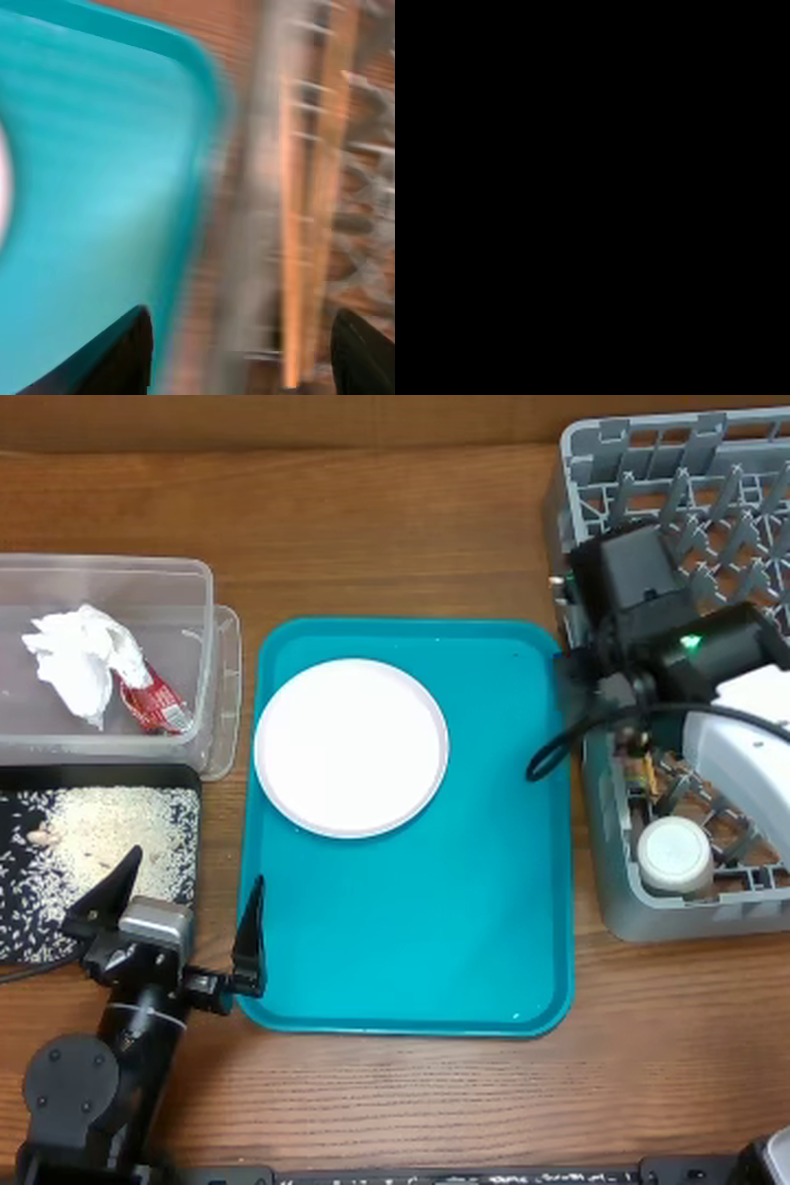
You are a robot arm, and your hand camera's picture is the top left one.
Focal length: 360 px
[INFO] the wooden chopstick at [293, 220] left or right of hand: Right
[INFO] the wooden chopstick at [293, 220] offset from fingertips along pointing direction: 0.13 meters
